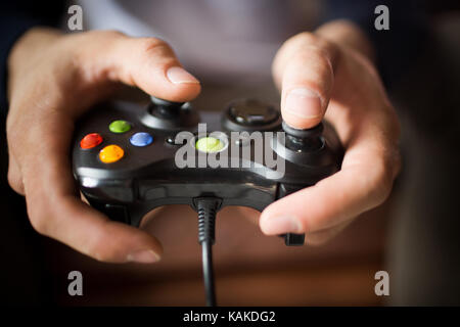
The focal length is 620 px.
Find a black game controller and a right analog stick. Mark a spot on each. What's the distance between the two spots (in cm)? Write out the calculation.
Black game controller: pixel (195, 158), depth ≈ 32.7 cm
Right analog stick: pixel (304, 138), depth ≈ 32.9 cm
Difference across the image ≈ 5.8 cm
Depth difference = 32.9 − 32.7 = 0.2 cm
Straight-line distance = √(difference across the image² + depth difference²) = √(5.8² + 0.2²) = 5.8 cm
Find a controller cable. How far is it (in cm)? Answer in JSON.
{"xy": [208, 240], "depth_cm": 31.7}
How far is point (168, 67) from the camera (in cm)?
33.9
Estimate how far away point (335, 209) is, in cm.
30.5
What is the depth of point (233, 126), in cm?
35.4
